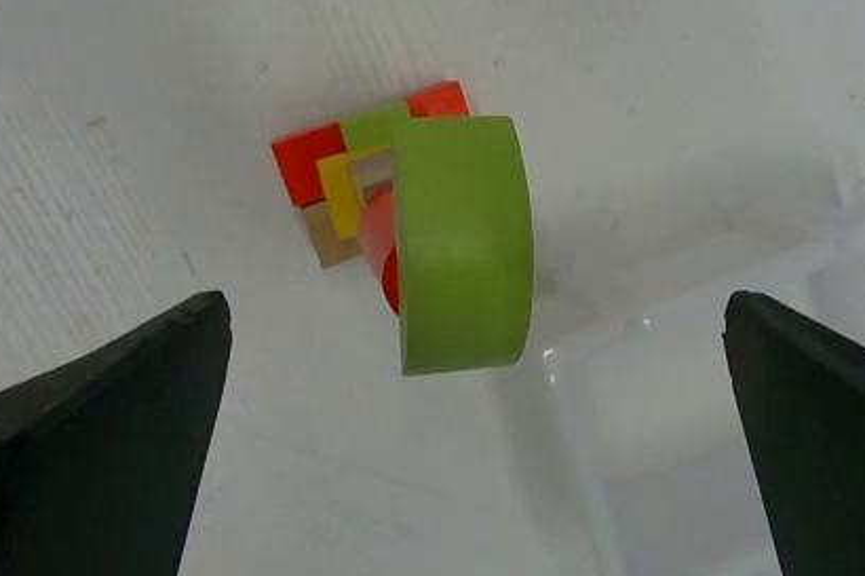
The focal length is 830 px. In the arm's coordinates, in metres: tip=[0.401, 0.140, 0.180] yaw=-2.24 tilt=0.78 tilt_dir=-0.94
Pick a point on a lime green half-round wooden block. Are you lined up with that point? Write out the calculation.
Lime green half-round wooden block: at (463, 243)
Spot straight below the gripper: (471, 280)
Error right in the picture ≈ -0.002 m
Error up in the picture ≈ 0.007 m
Picture right, in the arm's axes = (cos(yaw), sin(yaw)) = (cos(-2.24), sin(-2.24)) = (-0.620, -0.784)
Picture up, in the arm's axes = (-sin(yaw), cos(yaw)) = (0.784, -0.620)
Move = error right × picture right + error up × picture up = -0.002 × (-0.620, -0.784) + 0.007 × (0.784, -0.620) = (0.007, -0.003) m
Target = tip + move = (0.401, 0.140) + (0.007, -0.003) = (0.408, 0.137) m
Length of the move = √(0.007² + (-0.003)²) = 0.008 m
Lined up (within 0.02 m)? 0.008 < 0.02, so yes
